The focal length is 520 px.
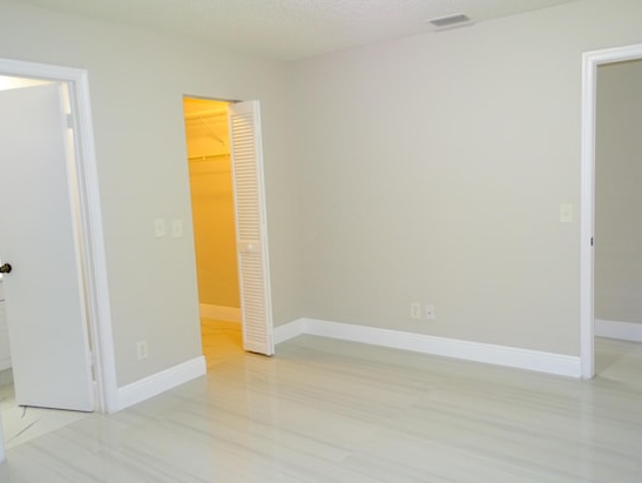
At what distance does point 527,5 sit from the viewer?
326cm

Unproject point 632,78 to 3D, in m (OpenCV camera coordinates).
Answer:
(2.43, -1.27, 3.99)

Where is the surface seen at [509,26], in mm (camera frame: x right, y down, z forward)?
(1290, -1467, 3490)

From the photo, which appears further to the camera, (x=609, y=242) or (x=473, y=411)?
(x=609, y=242)

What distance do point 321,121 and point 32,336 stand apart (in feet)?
9.09

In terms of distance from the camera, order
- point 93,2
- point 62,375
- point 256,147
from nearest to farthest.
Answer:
point 93,2
point 62,375
point 256,147

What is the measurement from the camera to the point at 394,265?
4259 millimetres

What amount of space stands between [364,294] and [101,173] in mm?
2322

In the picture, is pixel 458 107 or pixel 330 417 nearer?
pixel 330 417

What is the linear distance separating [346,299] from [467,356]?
1.15m

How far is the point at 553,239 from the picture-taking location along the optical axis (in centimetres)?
351

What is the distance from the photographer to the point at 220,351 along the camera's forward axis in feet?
14.7

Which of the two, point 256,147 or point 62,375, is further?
point 256,147

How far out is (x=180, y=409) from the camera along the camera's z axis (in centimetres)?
337

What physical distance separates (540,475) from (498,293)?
5.10 ft

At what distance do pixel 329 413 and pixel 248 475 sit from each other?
2.53 feet

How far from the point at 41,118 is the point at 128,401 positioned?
189 cm

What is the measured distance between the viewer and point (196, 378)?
12.7 feet

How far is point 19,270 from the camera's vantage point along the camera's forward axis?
3.38 meters

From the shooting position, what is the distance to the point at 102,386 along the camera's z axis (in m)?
3.34

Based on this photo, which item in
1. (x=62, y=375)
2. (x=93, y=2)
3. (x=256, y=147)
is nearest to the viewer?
(x=93, y=2)

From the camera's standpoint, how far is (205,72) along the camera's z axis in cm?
388

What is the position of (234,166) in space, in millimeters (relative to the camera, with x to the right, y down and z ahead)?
(-726, -629, 4309)
